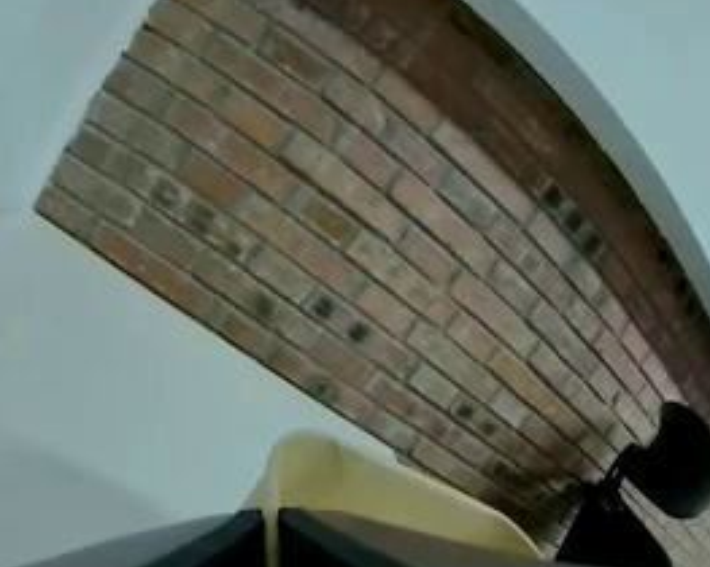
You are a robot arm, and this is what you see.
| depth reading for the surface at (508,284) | 30 inches. |
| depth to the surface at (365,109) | 25 inches. |
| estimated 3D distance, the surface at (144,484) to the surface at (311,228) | 18 inches. |
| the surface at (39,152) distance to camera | 19 inches. |
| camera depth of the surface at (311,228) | 26 inches. |
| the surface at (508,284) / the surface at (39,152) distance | 32 inches. |
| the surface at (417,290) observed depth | 28 inches. |
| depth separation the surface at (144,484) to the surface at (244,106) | 12 inches. |
